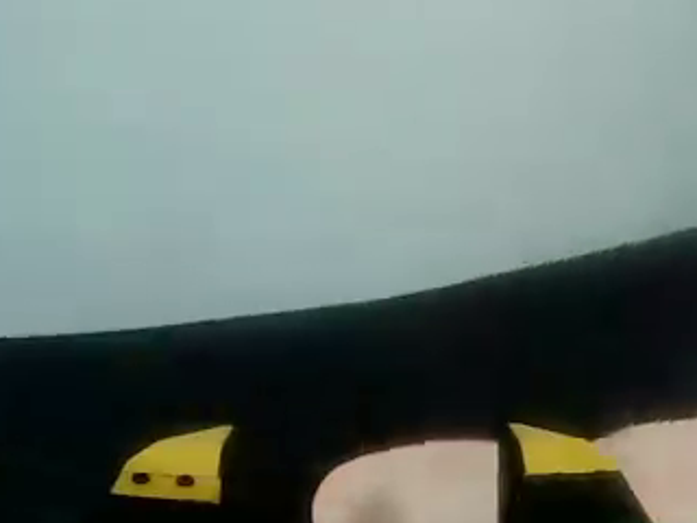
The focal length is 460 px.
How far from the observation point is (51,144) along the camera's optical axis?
0.344 m

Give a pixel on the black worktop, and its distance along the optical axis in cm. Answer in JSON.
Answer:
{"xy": [377, 349], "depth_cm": 39.7}

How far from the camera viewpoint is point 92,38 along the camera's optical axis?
12.54 inches

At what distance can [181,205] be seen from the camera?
40.5cm

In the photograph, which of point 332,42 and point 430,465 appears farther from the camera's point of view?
point 332,42

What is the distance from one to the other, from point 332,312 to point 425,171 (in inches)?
6.77

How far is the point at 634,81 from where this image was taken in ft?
1.600

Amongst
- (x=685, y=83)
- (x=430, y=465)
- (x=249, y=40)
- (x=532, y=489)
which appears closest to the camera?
(x=532, y=489)

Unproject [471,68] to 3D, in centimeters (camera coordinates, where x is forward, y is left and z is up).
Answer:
(42.6, -12.4, 19.4)

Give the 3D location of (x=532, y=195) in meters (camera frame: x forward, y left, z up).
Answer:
(0.510, -0.217, 0.077)

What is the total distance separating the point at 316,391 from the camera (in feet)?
1.145

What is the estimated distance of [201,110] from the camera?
37.5cm

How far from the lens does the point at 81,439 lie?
0.936 feet

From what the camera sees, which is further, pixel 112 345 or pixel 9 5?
pixel 112 345

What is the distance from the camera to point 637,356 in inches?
13.61

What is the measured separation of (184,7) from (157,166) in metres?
0.143

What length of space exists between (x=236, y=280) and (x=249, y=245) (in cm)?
3.9

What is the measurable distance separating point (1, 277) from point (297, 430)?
0.338 m
